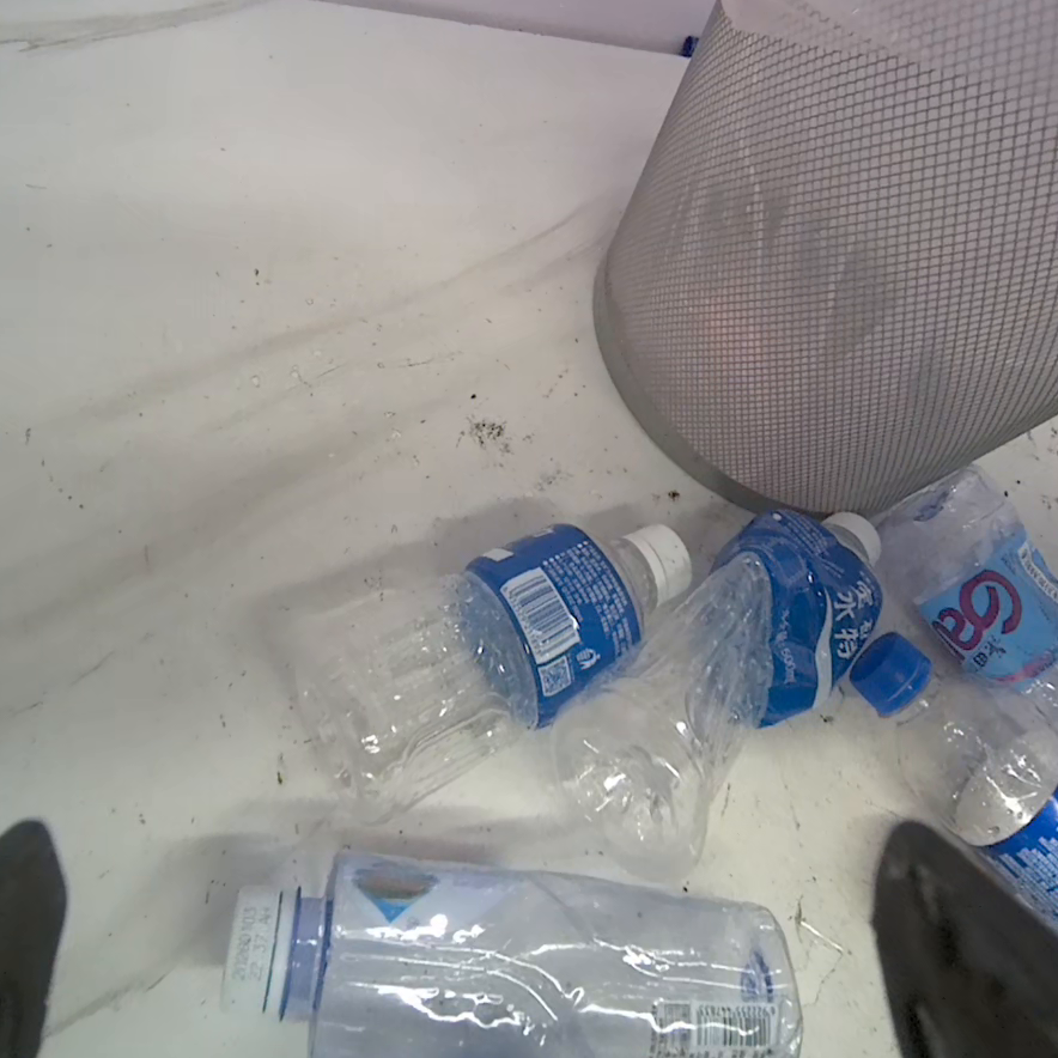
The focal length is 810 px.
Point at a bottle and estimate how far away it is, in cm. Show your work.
Location: (462, 974)
Endpoints: (229, 951), (800, 1013)
Span in pixels = sqrt((800 - 229)**2 + (1013 - 951)**2) = 574 px
Real span ~ 18.4 cm
Distance from the camera = focal length * real span / span in pixels = 810 * 18.4 / 574 = 26.0 cm
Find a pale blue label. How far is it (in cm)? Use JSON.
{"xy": [1004, 615], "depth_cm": 36.1}
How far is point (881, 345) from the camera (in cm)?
33.2
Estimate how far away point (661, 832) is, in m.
0.33
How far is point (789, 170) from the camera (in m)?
0.32
